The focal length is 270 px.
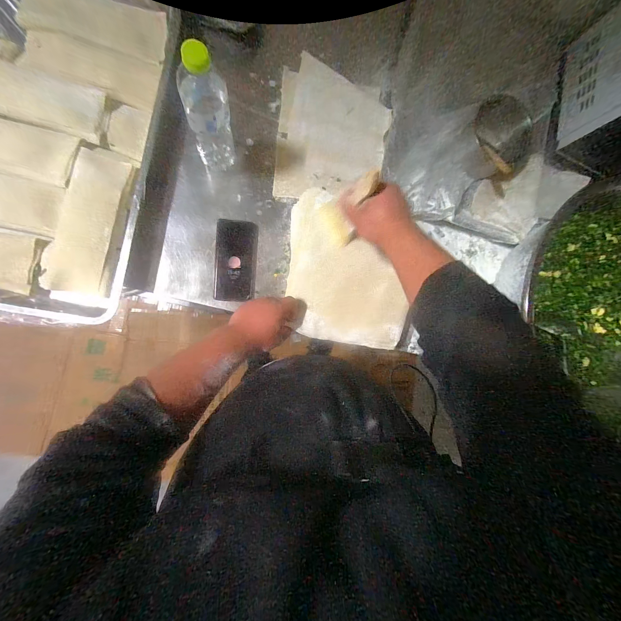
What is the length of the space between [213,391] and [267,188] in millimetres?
419

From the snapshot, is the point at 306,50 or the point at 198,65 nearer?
the point at 198,65

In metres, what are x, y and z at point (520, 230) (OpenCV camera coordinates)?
(0.499, -0.190, 0.632)

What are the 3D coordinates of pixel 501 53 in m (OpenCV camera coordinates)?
(0.408, -0.550, 0.569)

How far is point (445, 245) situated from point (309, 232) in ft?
1.181

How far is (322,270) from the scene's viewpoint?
0.518 m

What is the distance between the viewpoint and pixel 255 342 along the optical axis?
0.412 meters

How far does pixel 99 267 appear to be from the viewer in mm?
463

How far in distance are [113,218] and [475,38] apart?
2.646 ft

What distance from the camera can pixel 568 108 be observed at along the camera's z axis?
66.5cm

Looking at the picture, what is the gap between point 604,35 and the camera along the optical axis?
58.6 cm

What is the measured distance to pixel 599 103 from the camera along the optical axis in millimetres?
605

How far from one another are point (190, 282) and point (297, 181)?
30.9 centimetres

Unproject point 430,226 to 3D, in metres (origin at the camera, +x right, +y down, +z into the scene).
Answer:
(0.294, -0.205, 0.649)

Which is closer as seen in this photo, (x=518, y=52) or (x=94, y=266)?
(x=94, y=266)

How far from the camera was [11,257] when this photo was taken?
1.528ft

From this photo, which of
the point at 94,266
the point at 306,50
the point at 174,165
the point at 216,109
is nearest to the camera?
the point at 216,109

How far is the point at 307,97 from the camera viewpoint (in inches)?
21.83

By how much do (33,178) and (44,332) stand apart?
1.316ft

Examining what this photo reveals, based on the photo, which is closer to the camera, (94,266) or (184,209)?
(94,266)

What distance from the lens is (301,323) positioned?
502 millimetres

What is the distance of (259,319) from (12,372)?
0.654m

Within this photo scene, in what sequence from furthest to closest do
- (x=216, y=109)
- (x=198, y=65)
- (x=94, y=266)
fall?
(x=94, y=266), (x=216, y=109), (x=198, y=65)
